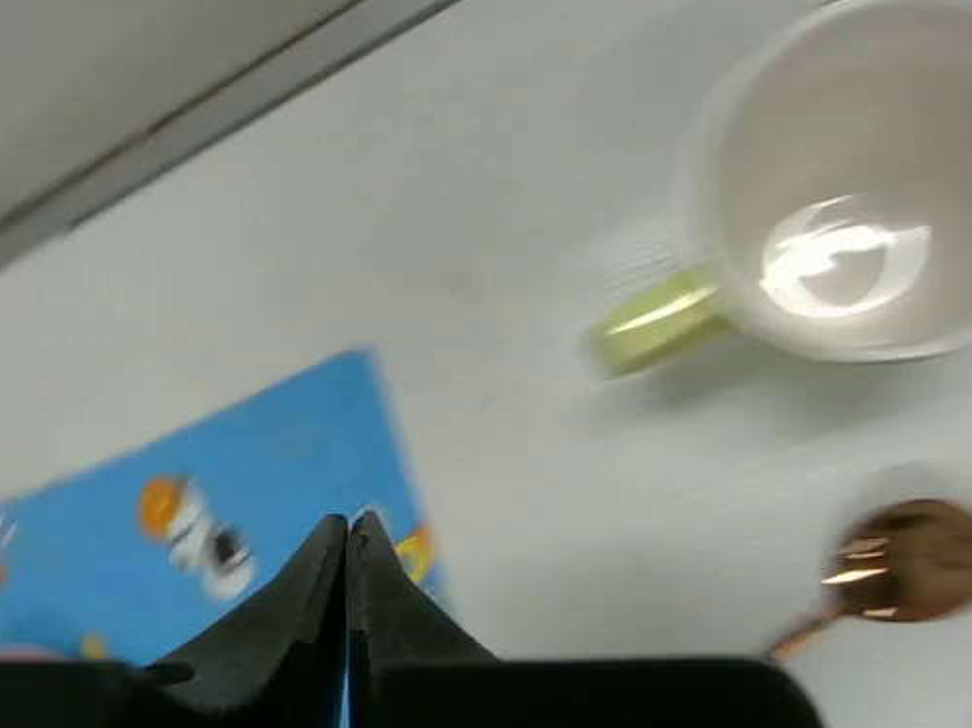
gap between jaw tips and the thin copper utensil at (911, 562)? 22.4 cm.
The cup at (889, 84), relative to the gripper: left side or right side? Right.
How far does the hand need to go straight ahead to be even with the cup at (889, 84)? 9.3 cm.
